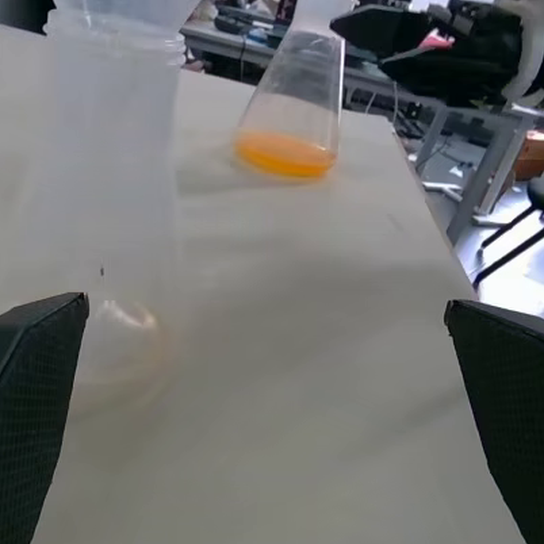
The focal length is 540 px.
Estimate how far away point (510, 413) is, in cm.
7.8
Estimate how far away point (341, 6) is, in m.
0.397
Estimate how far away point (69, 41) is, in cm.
14.2
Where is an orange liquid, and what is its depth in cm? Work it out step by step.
Position in the image: (276, 153)
Opposite edges: (236, 145), (333, 164)
Apparent size = √((333 - 236)² + (164 - 145)²) = 99 px
Real size ≈ 9.0 cm
Distance = focal length · real size / apparent size = 540 · 9.0 / 99 = 49.1 cm
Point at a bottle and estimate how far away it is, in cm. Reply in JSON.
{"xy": [288, 129], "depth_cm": 46.0}
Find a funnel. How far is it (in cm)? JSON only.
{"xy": [156, 4], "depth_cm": 14.3}
